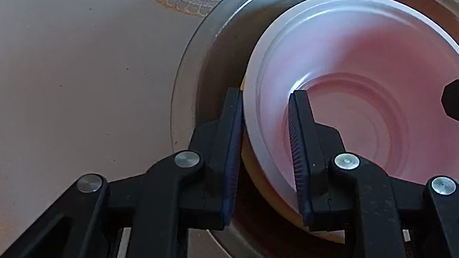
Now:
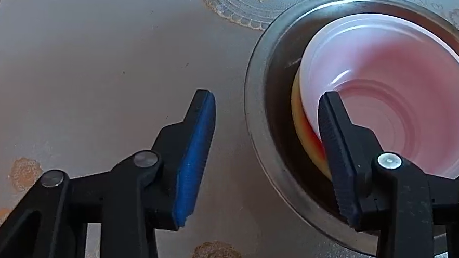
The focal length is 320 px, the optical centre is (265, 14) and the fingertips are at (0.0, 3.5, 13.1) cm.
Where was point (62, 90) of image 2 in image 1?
[7, 113]
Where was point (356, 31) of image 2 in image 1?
[326, 16]
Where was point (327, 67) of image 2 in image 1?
[294, 61]
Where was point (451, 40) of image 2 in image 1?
[439, 13]
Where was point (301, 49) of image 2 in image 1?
[255, 37]
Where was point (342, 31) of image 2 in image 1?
[309, 17]
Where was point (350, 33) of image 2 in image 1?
[319, 19]
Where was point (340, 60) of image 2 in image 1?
[310, 52]
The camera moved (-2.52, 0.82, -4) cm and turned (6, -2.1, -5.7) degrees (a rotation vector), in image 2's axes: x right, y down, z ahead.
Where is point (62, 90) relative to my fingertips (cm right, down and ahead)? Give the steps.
In image 1: (7, 113)
Lens distortion: too large to triangulate
Depth ≈ 18.6 cm
Right of the camera ≈ -14.2 cm
Down from the camera ≈ 5.3 cm
Offset = (right, down, depth) − fingertips = (-14.2, 5.3, 18.6) − (0.0, 3.5, 13.1) = (-14.2, 1.8, 5.5) cm
Between the fingers? no
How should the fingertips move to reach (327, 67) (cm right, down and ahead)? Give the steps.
In image 1: (294, 61)
Lens distortion: small
With the camera's turn undone = (294, 61) rotated by (-6, 2.1, 5.7) degrees = (300, 99)
Parallax in y = 99 − 67 = 32 px
Pixels from centre = 99 − 14 = 85 px
Depth = (focal length × move down − pixels from centre × move ahead) / parallax = (320 × 0.82 − 85 × (-4)) / 32 = (262.4 − (-340)) / 32 = 602.4 / 32 = 18.8 cm
Right of the camera = (x − centre x) × depth / focal length = (327 − 265) × 18.8 / 320 = 3.6 cm
Down from the camera = (y − centre y) × depth / focal length = (67 − 14) × 18.8 / 320 = 3.1 cm
Offset = (right, down, depth) − fingertips = (3.6, 3.1, 18.8) − (0.0, 3.5, 13.1) = (3.6, -0.4, 5.7) cm
Between the fingers? no
